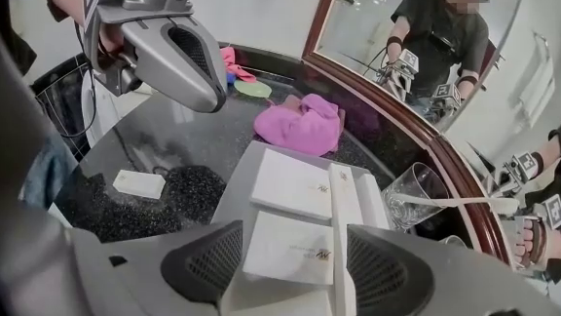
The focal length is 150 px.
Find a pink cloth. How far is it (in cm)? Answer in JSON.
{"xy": [308, 125], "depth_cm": 25.6}
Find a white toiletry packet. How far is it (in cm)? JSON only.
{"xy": [286, 249], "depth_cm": 10.6}
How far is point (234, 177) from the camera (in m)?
0.145
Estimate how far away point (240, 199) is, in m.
0.131
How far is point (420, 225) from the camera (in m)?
0.186
